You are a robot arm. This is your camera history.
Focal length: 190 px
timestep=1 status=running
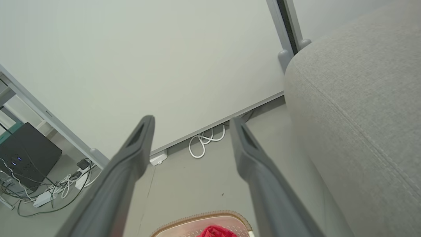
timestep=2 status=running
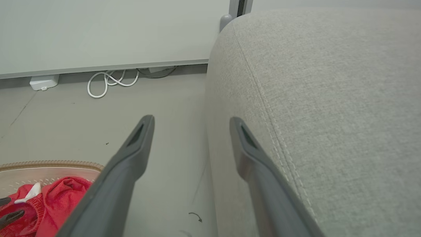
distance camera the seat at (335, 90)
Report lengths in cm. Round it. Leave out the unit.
19
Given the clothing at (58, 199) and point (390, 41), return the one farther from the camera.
clothing at (58, 199)
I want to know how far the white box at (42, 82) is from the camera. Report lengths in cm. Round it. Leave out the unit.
67
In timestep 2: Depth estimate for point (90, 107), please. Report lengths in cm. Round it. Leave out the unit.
63
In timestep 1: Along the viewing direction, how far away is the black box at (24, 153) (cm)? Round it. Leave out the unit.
142
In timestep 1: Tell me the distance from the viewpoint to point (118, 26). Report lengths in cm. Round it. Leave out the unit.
60
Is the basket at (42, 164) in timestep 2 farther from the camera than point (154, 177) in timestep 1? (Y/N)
N.
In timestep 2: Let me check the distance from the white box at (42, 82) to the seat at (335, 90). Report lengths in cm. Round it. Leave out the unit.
91
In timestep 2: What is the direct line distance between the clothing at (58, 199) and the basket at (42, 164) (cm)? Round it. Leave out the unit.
8
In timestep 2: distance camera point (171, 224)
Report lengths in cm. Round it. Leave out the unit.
41
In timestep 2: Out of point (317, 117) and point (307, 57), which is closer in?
point (317, 117)
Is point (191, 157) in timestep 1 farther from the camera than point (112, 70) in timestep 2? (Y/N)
Y.
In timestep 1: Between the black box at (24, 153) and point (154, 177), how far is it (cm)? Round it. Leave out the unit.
137
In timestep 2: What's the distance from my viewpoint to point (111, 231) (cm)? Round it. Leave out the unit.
6
